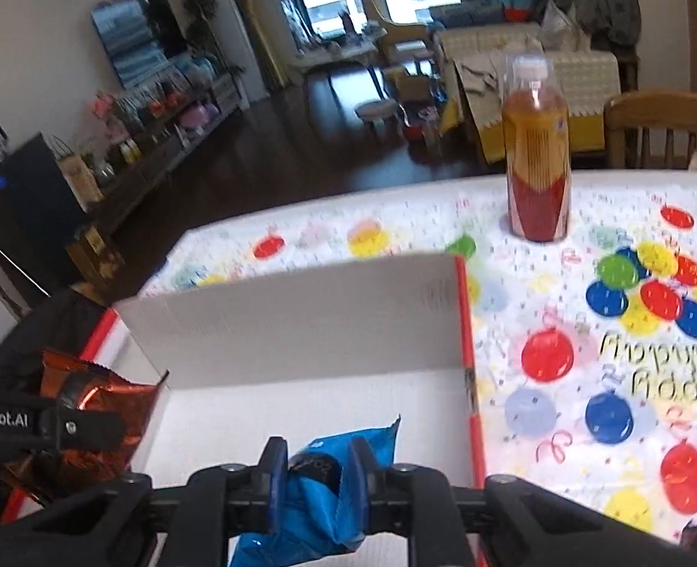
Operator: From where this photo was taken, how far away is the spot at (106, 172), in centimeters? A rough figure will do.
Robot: 253 centimeters
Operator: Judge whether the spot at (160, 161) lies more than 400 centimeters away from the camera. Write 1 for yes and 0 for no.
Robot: 0
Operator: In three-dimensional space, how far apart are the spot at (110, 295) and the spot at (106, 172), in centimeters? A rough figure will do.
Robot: 95 centimeters
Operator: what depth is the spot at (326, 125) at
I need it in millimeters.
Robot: 3201 millimeters
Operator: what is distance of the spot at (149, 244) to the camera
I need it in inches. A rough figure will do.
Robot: 95 inches
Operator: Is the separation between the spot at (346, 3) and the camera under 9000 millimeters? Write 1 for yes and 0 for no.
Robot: 1
